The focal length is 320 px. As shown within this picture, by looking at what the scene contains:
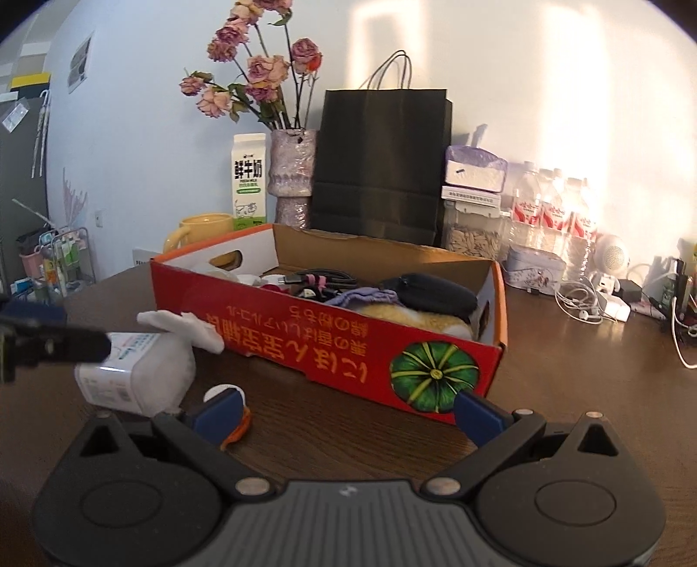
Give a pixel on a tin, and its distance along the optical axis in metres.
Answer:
(534, 266), 0.485 metres

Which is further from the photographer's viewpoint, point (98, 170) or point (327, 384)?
point (98, 170)

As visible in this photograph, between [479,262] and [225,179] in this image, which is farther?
[225,179]

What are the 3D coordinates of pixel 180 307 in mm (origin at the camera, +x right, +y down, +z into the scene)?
(-165, -7, 285)

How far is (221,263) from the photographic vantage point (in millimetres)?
385

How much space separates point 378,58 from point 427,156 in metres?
0.304

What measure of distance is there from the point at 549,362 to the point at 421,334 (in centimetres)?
20.5

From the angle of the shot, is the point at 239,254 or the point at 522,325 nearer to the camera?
the point at 522,325

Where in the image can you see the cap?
[217, 393]

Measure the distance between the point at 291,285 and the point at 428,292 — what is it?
0.173m

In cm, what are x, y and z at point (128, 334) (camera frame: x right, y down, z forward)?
(-17.7, 1.6, 21.6)

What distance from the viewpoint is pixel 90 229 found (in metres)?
1.308

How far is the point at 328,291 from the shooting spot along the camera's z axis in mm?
367

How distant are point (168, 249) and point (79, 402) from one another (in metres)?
0.295

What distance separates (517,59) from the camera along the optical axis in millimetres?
439

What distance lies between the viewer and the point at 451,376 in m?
0.200

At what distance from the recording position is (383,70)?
1.842 feet

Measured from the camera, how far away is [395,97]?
498 millimetres

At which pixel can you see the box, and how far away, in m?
(305, 345), 0.237 m

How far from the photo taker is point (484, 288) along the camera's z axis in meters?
0.367

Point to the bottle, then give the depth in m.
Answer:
[131,375], 0.175 m
